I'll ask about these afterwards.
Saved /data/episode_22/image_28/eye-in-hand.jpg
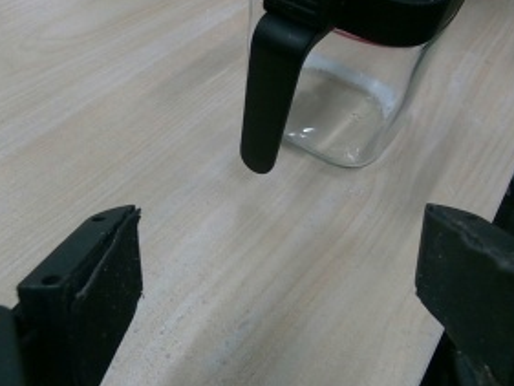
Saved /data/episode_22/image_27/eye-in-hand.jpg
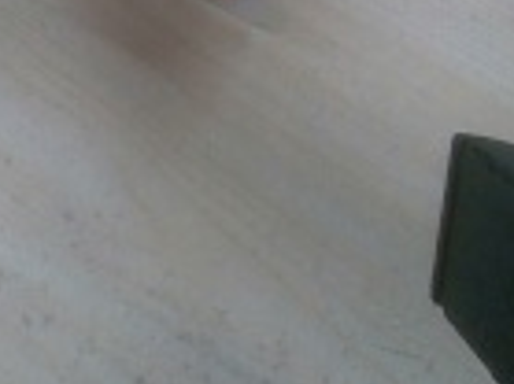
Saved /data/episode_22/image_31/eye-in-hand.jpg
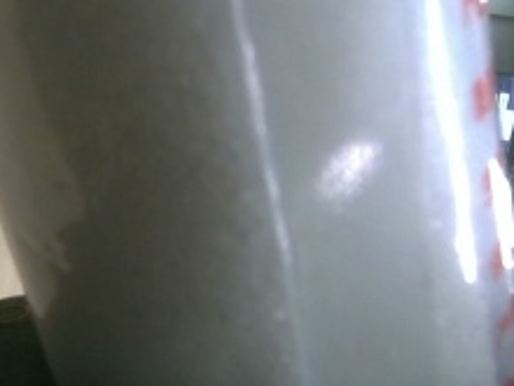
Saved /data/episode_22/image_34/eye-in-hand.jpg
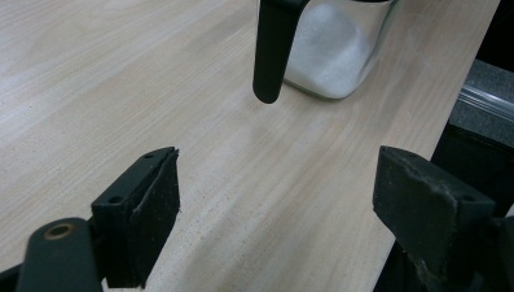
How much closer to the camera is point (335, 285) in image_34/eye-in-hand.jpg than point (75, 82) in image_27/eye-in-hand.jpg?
1.8 inches

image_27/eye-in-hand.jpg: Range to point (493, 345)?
about 3.8 inches

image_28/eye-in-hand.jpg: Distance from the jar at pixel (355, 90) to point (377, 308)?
about 3.4 inches

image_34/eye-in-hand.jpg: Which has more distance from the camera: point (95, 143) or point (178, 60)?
point (178, 60)

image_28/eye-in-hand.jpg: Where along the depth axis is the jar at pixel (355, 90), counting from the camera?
about 6.5 inches

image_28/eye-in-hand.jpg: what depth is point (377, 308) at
about 5.9 inches

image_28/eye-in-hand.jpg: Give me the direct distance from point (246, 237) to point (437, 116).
about 5.3 inches

